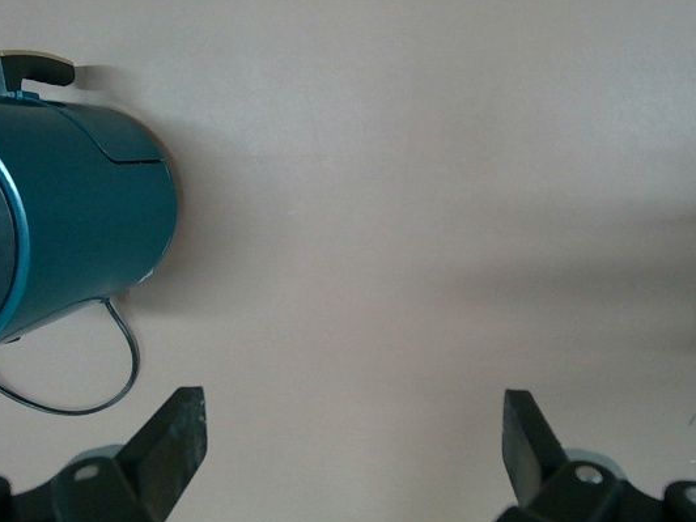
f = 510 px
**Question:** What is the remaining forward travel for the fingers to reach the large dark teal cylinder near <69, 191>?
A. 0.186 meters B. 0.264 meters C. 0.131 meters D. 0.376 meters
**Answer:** B. 0.264 meters

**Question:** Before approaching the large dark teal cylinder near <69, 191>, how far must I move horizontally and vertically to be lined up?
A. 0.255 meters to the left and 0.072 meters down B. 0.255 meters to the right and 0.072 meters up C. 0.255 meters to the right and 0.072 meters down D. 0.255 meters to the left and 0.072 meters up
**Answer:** D. 0.255 meters to the left and 0.072 meters up

